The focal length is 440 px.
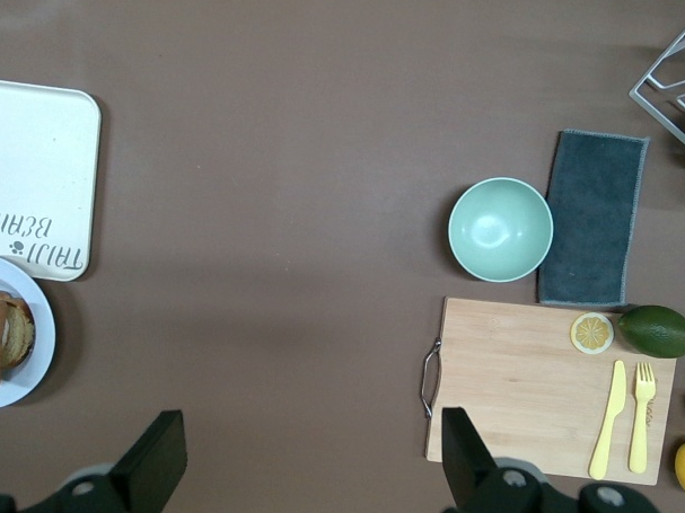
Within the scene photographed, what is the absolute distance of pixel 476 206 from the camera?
22.88 inches

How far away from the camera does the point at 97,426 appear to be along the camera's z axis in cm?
63.2

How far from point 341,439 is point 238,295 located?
0.828 ft

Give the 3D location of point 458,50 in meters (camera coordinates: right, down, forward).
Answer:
(0.157, -0.279, 0.586)

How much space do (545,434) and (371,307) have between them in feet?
0.991

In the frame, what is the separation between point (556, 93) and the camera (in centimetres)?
58.8

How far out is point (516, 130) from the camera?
0.592 metres

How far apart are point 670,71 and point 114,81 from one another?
759 millimetres

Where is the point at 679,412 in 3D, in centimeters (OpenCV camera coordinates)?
(47.8, 22.1, 61.2)

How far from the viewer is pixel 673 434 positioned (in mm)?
614

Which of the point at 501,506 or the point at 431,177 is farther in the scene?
the point at 431,177

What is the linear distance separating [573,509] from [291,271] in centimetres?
52.7

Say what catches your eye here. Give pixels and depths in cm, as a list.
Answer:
- wooden cutting board [533,373]: 60.2 cm

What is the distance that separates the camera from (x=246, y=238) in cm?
60.8

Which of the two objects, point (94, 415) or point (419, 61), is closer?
point (419, 61)

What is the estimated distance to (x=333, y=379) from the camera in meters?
0.619

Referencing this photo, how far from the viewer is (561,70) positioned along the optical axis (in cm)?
58.6

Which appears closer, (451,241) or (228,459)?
(451,241)
